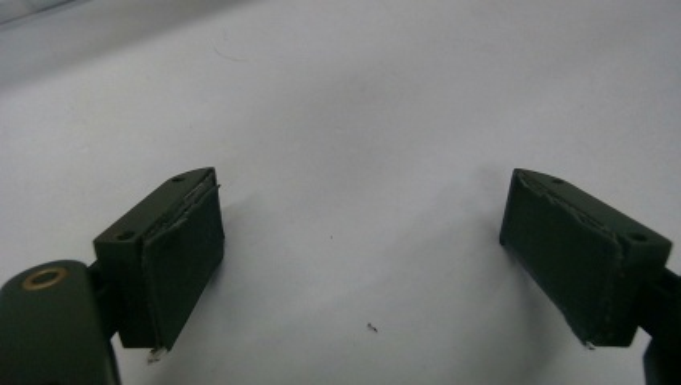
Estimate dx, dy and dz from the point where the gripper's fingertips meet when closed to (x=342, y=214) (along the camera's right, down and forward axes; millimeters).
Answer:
(-9, 5, -4)

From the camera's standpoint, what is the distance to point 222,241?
10.1 cm

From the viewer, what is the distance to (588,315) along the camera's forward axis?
0.06 m

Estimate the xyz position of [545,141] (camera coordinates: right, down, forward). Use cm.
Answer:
(7.1, -1.8, 12.0)

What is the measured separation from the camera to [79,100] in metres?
0.12

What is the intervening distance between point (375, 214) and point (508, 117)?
6.2 centimetres

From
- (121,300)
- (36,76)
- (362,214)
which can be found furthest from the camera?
(36,76)

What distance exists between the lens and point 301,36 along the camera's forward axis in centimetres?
13.9

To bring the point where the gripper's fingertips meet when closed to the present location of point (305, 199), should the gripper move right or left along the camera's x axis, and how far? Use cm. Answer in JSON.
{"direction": "left", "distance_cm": 2.1}

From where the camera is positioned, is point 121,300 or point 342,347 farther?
point 342,347

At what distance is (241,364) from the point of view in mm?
90

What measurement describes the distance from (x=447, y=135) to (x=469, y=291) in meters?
0.05

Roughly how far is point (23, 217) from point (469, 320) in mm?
135

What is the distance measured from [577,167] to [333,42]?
0.327 ft

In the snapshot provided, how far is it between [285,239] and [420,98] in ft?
0.23

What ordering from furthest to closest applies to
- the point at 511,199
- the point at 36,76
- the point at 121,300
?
the point at 36,76 → the point at 511,199 → the point at 121,300

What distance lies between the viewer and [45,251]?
0.332 ft

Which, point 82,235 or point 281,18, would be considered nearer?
point 82,235

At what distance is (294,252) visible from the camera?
4.03 inches

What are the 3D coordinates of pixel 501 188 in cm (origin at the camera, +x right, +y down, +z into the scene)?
(5.2, -0.1, 11.3)

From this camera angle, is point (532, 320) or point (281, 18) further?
point (281, 18)

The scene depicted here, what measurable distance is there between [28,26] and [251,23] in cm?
8.8

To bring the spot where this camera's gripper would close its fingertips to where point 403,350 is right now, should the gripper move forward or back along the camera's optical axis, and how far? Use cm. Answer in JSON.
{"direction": "back", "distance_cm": 2.0}

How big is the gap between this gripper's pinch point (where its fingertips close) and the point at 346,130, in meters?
0.03

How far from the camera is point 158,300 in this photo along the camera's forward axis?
6.3 cm

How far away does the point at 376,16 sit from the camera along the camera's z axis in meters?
0.14

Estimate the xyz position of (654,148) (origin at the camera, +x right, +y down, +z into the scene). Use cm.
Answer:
(10.9, -1.5, 12.0)
